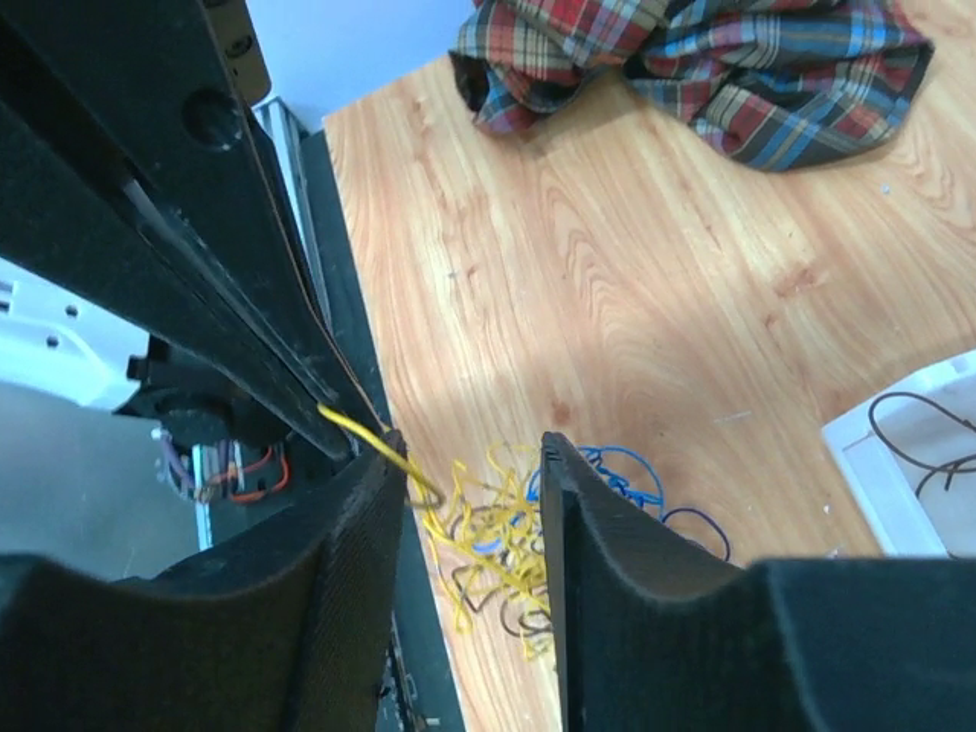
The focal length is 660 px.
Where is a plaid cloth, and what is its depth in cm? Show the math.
Position in the image: (789, 75)
Edges: (458, 85), (917, 85)
Size in pixels = 917 − 458 = 459 px
Actual size ≈ 30.9 cm
Distance from the camera = focal length × actual size ÷ size in pixels = 660 × 30.9 ÷ 459 = 44.4 cm
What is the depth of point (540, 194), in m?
0.49
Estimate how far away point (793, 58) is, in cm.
40.8
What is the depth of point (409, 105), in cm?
56.2
